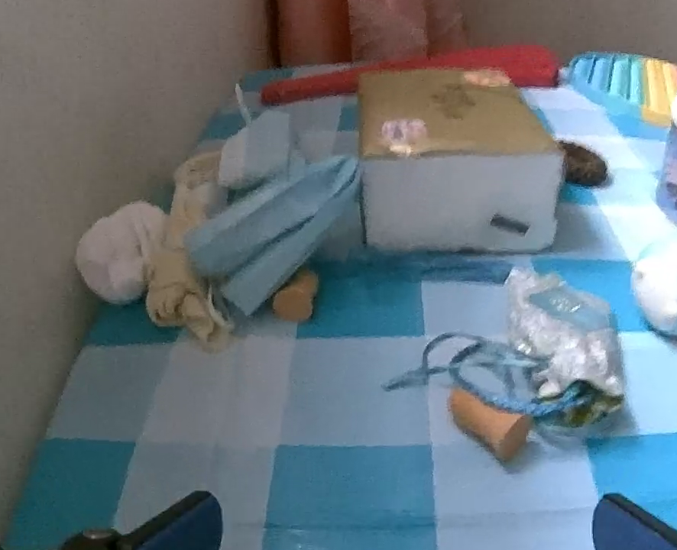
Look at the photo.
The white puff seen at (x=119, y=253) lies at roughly 264 mm from the camera.
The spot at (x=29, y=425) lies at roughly 211 mm from the camera.
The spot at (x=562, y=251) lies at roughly 281 mm from the camera.
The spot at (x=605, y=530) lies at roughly 117 mm from the camera.
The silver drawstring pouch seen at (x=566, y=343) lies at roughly 196 mm from the camera.
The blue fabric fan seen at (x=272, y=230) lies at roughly 249 mm from the camera.
